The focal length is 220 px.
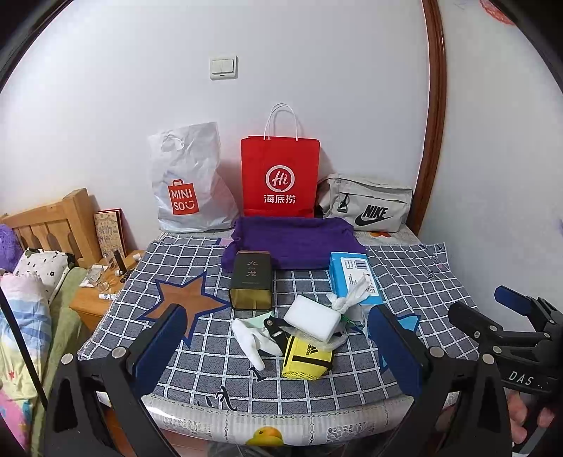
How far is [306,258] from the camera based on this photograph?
508 mm

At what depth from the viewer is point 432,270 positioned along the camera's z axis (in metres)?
0.530

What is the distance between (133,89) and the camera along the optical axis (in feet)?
1.611

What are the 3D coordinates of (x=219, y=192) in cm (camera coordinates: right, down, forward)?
(-16.7, -14.8, 58.8)

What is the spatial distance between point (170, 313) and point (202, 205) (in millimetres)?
519

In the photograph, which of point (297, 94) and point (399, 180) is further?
point (399, 180)

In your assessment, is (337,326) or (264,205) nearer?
(337,326)

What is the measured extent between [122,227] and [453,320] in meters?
1.072

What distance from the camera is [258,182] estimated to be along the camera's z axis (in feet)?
2.065

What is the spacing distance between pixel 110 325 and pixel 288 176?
602 millimetres

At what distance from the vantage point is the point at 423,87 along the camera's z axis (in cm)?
54.0

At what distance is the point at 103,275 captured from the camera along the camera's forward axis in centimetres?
65.2

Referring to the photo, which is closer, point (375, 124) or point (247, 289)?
point (247, 289)

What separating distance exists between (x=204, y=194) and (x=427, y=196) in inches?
33.95

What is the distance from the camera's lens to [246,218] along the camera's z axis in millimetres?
655

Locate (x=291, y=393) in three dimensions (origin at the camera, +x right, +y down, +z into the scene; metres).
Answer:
(0.020, 0.226, 0.273)

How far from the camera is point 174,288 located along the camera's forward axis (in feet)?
1.434

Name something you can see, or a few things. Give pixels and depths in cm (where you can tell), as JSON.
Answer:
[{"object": "white foam sponge block", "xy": [312, 318], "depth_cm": 32.1}, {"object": "dark rectangular tin", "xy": [251, 281], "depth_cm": 39.3}, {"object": "yellow mesh pouch", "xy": [307, 359]}, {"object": "folded purple towel", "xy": [294, 241], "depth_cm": 62.3}, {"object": "blue tissue pack", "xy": [354, 278], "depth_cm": 41.9}, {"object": "white glove", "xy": [251, 339], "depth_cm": 31.3}]
